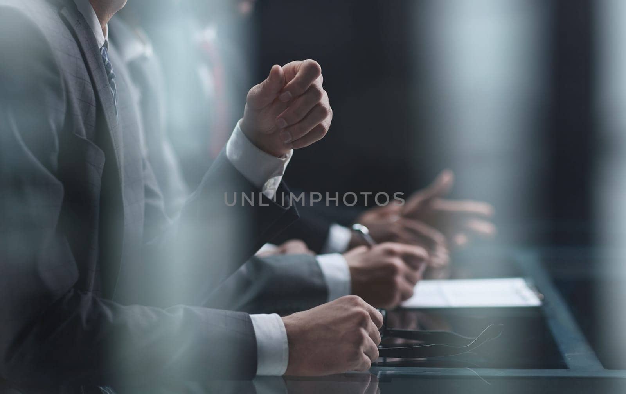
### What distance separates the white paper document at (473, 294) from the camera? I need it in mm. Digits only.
1281

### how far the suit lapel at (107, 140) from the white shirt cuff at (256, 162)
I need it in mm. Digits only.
181

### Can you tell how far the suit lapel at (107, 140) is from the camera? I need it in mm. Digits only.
963

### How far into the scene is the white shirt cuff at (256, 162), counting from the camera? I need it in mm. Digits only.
1057

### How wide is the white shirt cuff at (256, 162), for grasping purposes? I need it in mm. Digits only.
80

